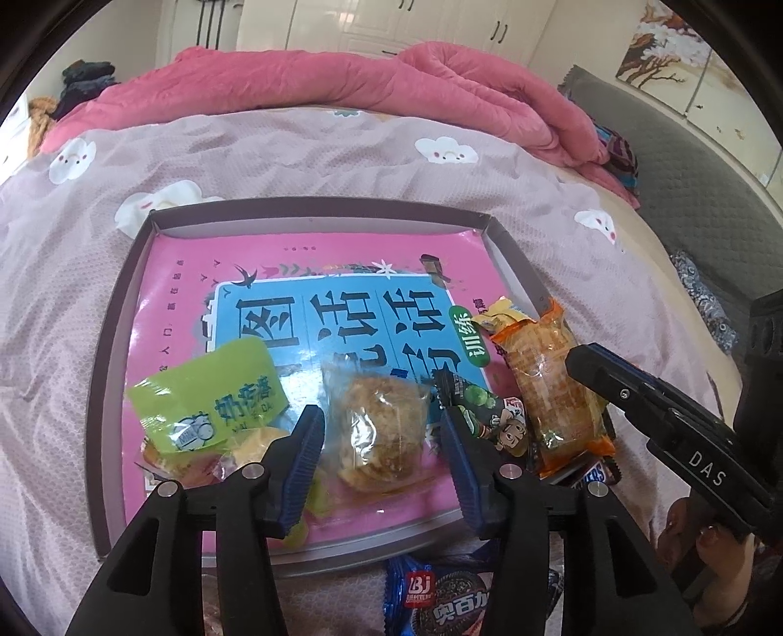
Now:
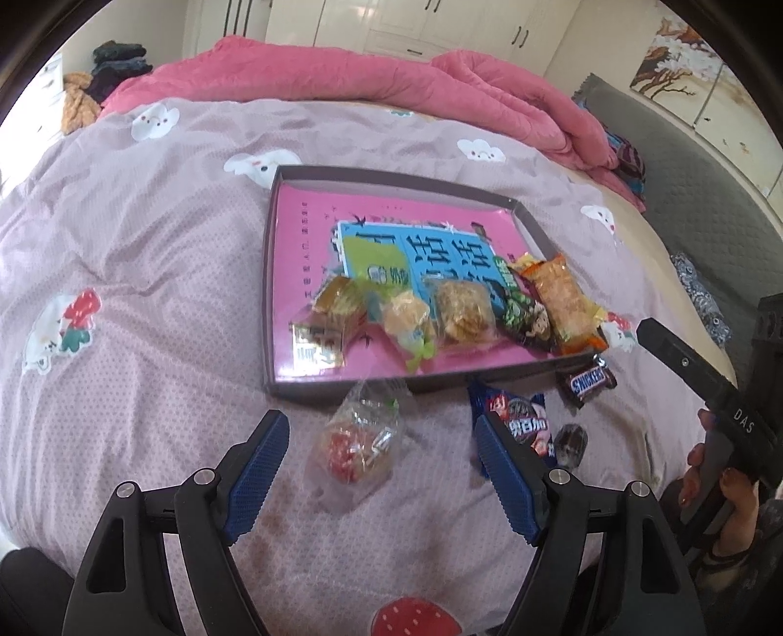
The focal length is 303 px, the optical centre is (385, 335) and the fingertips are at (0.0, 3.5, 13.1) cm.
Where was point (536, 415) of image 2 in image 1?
[484, 586]
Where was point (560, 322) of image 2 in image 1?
[545, 422]
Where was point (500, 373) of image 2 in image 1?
[429, 537]
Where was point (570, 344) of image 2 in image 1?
[558, 452]
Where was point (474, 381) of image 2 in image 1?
[390, 554]
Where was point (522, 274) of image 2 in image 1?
[493, 337]
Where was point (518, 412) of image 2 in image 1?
[452, 591]
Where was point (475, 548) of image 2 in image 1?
out of view
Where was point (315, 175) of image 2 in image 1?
[198, 217]
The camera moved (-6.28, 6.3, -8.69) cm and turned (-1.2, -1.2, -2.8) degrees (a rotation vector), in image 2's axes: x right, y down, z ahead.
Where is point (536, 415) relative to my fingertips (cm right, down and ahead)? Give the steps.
In image 1: (484, 586)
Lens distortion: too large to triangulate
Estimated depth ≈ 18.8 cm
Right of the camera ≈ 10.6 cm
Down from the camera ≈ 5.6 cm
Offset = (right, down, depth) − fingertips = (10.6, 5.6, 18.8) − (0.0, 3.5, 13.1) = (10.6, 2.1, 5.7) cm
Is that point where the fingertips would close? no
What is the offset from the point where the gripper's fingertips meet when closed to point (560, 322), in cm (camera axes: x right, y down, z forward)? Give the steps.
In image 1: (545, 422)
Lens distortion: too large to triangulate
Estimated depth ≈ 23.8 cm
Right of the camera ≈ 15.7 cm
Down from the camera ≈ -1.1 cm
Offset = (right, down, depth) − fingertips = (15.7, -1.1, 23.8) − (0.0, 3.5, 13.1) = (15.7, -4.6, 10.7) cm
Is that point where the fingertips would close? no
